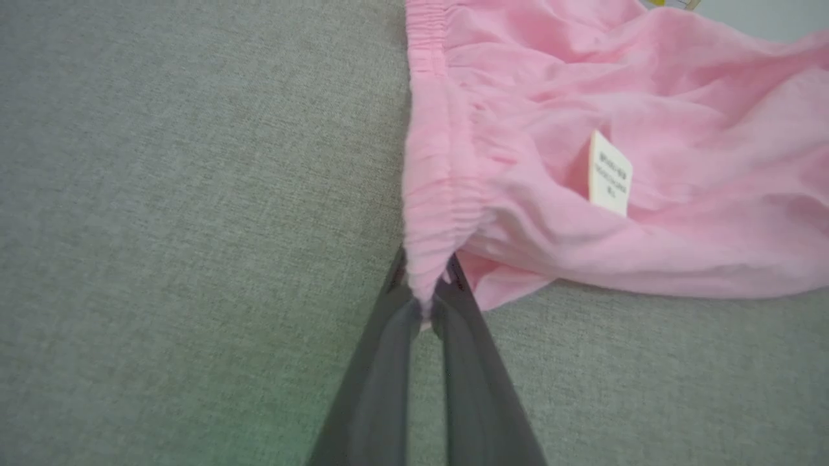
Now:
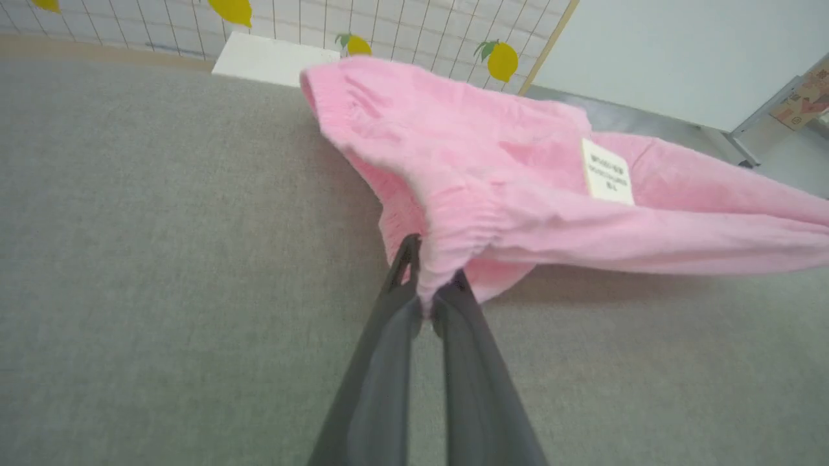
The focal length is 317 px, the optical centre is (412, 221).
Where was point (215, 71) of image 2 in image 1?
out of view
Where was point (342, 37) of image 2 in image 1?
out of view
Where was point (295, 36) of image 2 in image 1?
out of view
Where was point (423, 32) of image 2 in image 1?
out of view
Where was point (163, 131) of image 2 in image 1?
out of view
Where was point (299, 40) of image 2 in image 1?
out of view
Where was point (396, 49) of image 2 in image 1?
out of view
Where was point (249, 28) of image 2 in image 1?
out of view
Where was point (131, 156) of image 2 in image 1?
out of view
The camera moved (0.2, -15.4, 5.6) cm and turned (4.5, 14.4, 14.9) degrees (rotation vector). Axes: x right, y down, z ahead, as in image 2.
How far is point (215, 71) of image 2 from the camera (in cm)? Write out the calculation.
In image 1: out of view, so can't triangulate
Estimated depth ≈ 56.2 cm
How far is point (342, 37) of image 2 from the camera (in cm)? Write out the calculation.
In image 1: out of view, so can't triangulate
Estimated depth ≈ 67.0 cm
